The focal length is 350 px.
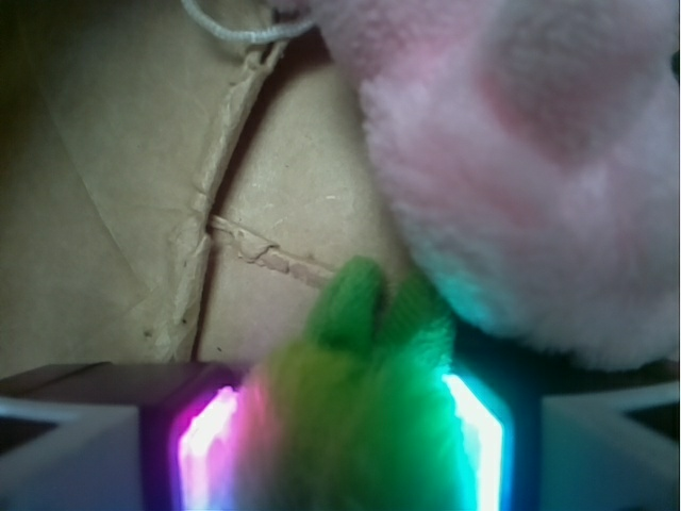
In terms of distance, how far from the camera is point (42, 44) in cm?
6.9

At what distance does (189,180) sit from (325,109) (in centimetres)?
2.8

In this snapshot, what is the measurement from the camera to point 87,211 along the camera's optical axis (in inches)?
2.66

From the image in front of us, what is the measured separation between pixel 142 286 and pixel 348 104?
5.1 cm

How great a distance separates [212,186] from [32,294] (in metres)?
0.045

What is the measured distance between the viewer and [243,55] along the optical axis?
6.4cm

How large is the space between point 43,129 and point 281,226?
0.186ft

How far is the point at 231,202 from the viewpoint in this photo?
0.209 feet

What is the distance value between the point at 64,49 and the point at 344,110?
6.3 centimetres

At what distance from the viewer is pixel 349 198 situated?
6.2 cm

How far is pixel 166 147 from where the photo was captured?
0.215 feet

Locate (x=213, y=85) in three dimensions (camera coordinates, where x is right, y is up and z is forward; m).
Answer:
(-0.021, 0.033, 0.065)

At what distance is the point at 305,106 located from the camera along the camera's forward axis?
6.2 cm

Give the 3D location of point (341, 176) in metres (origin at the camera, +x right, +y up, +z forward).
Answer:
(0.003, 0.015, 0.062)

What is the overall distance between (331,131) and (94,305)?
5.6 centimetres

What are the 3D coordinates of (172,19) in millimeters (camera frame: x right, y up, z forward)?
(-30, 48, 66)

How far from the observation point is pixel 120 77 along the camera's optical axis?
0.067m

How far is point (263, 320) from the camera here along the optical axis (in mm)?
63
